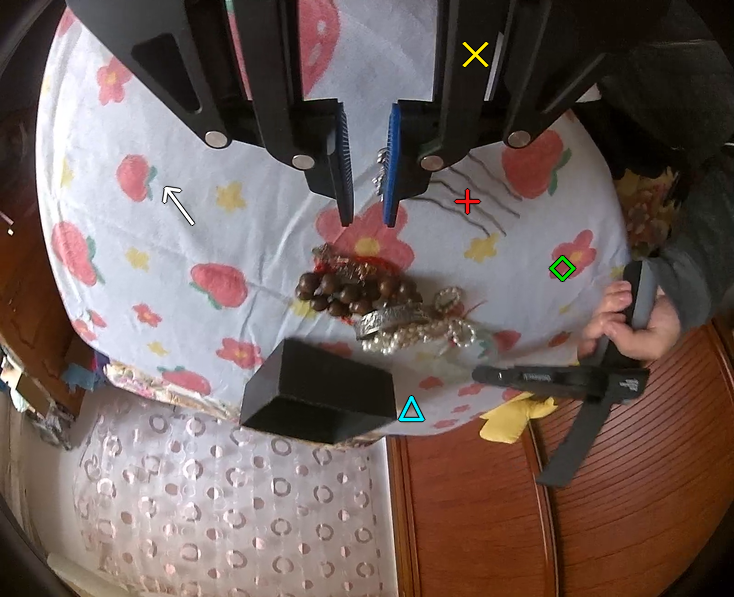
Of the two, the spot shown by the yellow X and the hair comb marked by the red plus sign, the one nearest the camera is the spot shown by the yellow X.
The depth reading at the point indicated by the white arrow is 13.3 centimetres.
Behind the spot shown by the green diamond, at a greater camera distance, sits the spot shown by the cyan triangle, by 18.0 centimetres.
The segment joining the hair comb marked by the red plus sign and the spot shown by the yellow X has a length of 12.3 centimetres.
